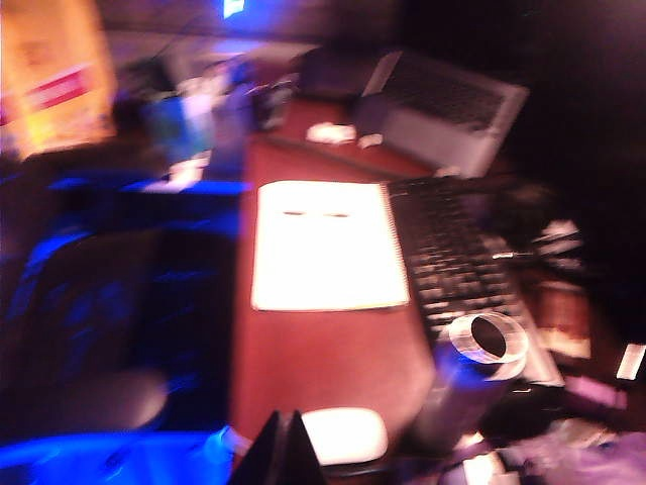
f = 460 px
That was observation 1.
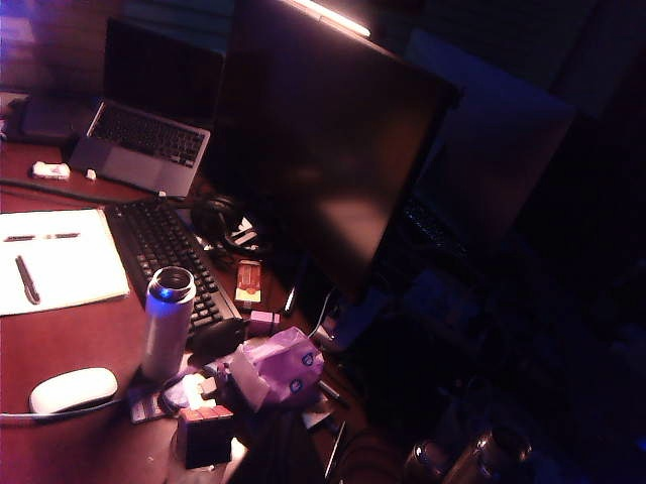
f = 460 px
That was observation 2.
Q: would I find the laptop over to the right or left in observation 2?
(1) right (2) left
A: (2) left
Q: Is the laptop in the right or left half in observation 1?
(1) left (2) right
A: (2) right
